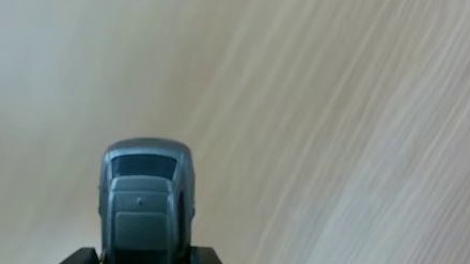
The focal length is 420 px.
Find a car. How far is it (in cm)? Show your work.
Location: (147, 172)
Endpoints: (102, 250), (189, 250)
Apparent size = 189 − 102 = 87 px
Real size ≈ 2.3 cm
Depth = focal length × real size / apparent size = 420 × 2.3 / 87 = 11.1 cm
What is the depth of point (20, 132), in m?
0.19
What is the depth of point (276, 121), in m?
0.19
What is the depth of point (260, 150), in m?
0.19
